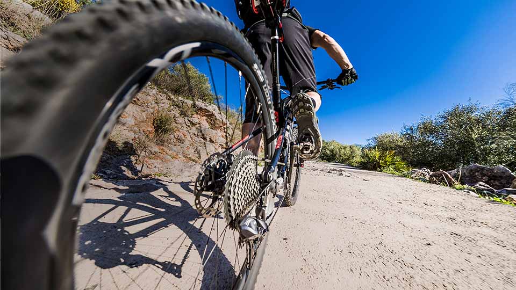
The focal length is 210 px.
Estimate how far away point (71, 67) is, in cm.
29.6
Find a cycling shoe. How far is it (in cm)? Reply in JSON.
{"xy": [307, 127], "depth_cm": 91.4}
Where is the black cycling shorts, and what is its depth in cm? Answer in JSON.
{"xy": [287, 57], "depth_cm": 99.1}
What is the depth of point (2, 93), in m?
0.276
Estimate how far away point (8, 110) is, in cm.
27.4
